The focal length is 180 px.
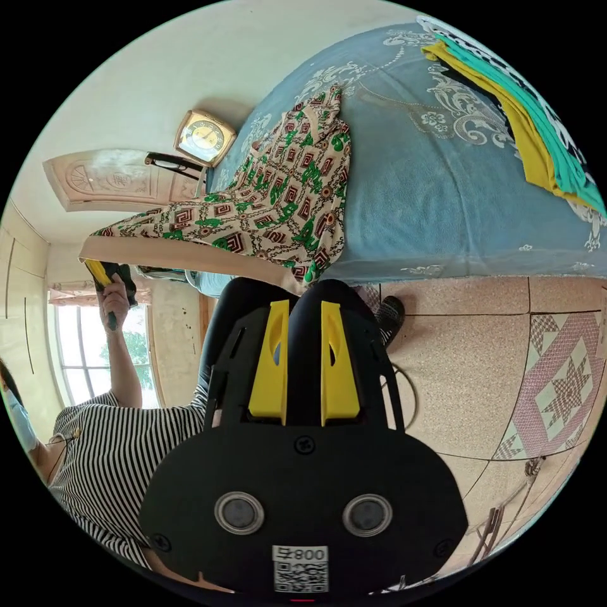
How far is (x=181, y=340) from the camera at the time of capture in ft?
8.507

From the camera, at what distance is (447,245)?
163 mm

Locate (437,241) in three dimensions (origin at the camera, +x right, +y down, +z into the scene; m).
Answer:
(0.161, -0.080, 0.167)

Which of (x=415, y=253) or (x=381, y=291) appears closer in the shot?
(x=415, y=253)

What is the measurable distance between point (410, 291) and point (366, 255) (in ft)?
1.512

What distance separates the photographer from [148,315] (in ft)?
7.185

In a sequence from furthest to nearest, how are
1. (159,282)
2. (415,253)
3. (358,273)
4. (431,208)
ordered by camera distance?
(159,282) > (358,273) > (415,253) > (431,208)

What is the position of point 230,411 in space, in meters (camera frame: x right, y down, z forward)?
(-0.027, 0.039, 0.058)

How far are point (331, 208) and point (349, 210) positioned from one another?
2.6cm

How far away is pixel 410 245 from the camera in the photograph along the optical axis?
0.194 metres

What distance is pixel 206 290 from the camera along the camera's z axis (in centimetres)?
82.4

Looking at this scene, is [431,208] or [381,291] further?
[381,291]

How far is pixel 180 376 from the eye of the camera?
8.251ft

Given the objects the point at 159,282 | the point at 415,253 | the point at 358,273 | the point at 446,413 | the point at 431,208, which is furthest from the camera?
the point at 159,282

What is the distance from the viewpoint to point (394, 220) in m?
0.183

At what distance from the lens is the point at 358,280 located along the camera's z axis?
43.9 centimetres

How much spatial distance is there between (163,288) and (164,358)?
45.28 inches

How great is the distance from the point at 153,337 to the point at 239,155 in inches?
114.71

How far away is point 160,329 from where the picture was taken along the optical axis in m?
2.341

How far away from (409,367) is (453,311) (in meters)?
0.265

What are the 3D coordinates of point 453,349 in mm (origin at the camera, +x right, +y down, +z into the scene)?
(521, 140, 474)

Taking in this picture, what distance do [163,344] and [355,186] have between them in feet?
10.739

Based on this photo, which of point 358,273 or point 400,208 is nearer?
point 400,208
